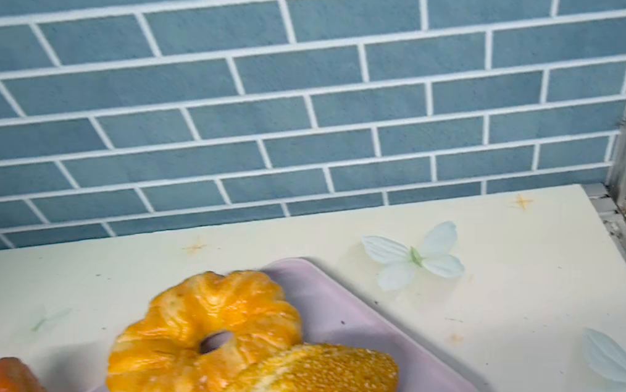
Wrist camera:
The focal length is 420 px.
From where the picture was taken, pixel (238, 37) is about 44.7 cm away.
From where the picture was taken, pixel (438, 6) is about 39.8 cm away.
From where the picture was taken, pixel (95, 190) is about 57.6 cm away.
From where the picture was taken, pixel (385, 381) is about 28.3 cm away.
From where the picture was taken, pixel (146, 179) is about 55.7 cm away.
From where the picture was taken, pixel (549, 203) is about 43.5 cm away.
